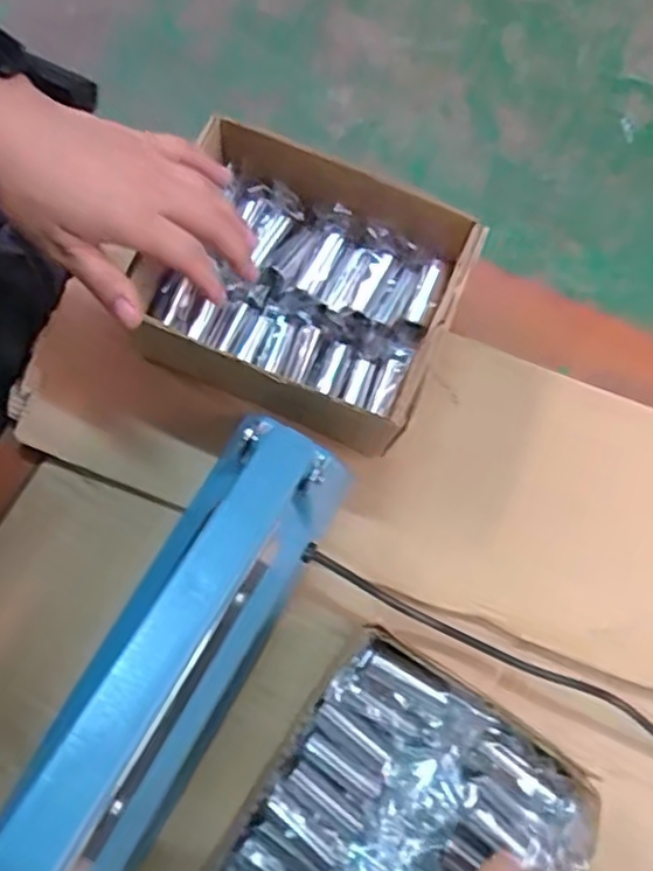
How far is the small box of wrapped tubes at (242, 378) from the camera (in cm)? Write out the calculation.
Edges: (196, 140), (476, 259)
Physical span: about 19.7 cm
Span in the image = sqrt((476 - 196)^2 + (259 - 140)^2) = 304 px
Focal length: about 740 px
Depth = focal length * physical span / span in the image = 740 * 19.7 / 304 = 48.0 cm
